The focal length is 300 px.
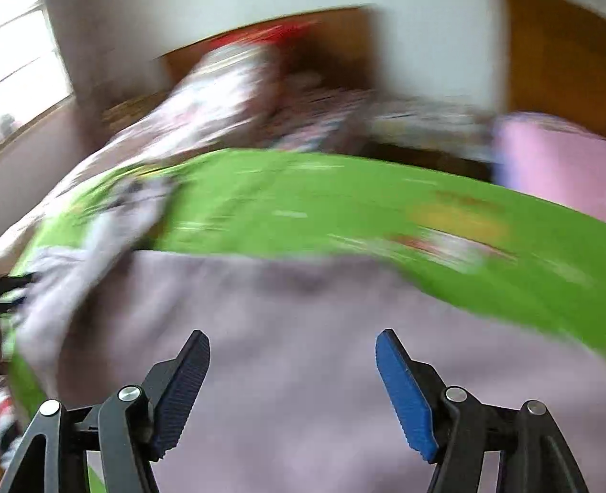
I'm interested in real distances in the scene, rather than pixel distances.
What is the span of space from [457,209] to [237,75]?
1178 mm

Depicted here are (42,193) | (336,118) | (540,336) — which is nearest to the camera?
(540,336)

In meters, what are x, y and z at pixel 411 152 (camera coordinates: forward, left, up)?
(1.091, -0.435, 0.377)

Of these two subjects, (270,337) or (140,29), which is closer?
(270,337)

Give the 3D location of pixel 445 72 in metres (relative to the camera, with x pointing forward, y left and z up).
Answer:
(1.129, -0.693, 0.844)

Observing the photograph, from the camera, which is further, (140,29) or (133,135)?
(140,29)

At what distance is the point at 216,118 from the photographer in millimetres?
1040

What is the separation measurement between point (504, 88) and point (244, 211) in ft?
4.619

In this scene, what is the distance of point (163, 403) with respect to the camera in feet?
0.218

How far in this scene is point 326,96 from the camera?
1.276 m

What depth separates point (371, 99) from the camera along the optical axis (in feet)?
3.935

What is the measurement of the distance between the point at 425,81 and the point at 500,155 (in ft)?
1.981

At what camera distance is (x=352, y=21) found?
113.1 cm

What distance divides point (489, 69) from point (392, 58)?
0.488 metres

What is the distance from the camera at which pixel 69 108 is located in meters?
1.440

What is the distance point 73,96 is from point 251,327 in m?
2.218

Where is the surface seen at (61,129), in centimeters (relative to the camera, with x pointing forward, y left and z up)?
(143.1, 167.4, 85.6)

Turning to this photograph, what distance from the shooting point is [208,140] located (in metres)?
0.939

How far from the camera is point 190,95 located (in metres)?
1.310

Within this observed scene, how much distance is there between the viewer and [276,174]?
452 mm

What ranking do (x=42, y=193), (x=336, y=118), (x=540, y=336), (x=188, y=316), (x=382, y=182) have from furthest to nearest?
1. (x=42, y=193)
2. (x=336, y=118)
3. (x=382, y=182)
4. (x=188, y=316)
5. (x=540, y=336)

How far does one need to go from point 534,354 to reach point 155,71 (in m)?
2.562

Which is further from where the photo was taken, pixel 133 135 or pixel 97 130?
pixel 97 130
